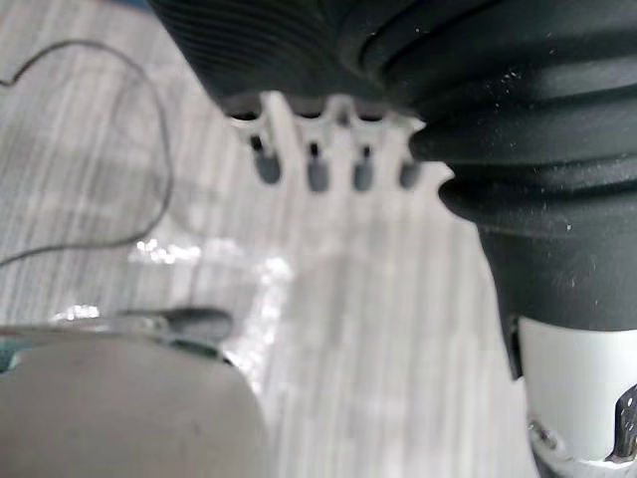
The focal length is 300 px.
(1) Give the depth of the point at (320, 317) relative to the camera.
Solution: About 59.6 cm
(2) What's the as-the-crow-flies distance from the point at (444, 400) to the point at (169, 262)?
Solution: About 62.5 cm
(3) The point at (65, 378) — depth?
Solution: About 15.6 cm
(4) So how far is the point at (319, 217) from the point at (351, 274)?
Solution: About 13.4 cm
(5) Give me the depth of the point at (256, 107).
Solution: About 10.2 cm
